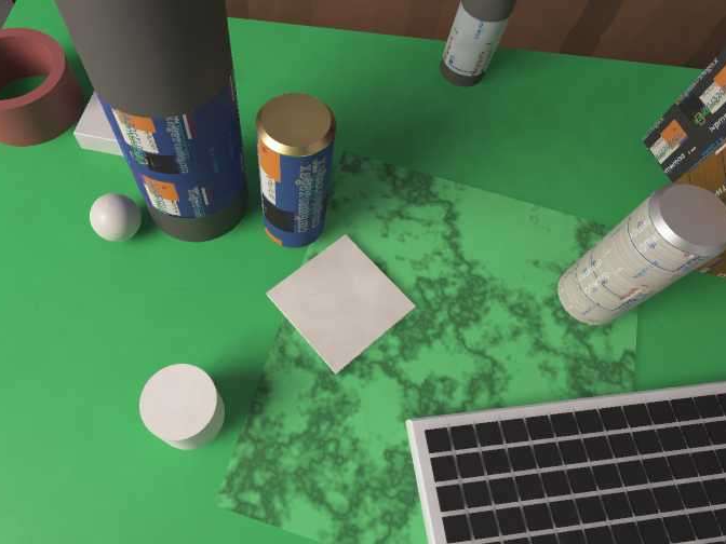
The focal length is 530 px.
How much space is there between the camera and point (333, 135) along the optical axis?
0.345m

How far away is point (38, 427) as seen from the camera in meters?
0.367

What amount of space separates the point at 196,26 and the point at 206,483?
0.964ft

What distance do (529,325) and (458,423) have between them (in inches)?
4.32

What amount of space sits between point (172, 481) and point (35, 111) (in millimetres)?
331

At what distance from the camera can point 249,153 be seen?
0.490 meters

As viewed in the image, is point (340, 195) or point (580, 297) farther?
point (340, 195)

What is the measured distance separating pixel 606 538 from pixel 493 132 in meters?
0.358

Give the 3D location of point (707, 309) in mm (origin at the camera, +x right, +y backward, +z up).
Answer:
(291, -479, -32)

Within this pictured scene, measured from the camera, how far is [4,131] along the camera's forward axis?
444 mm

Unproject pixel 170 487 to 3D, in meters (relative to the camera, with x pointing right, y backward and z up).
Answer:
(-0.135, -0.363, -0.151)

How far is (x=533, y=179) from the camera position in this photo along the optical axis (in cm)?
51.7

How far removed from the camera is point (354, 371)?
413mm

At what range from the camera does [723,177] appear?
418mm

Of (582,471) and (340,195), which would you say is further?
(340,195)

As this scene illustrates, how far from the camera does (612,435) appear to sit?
1.317 feet

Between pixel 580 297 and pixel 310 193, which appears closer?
pixel 310 193
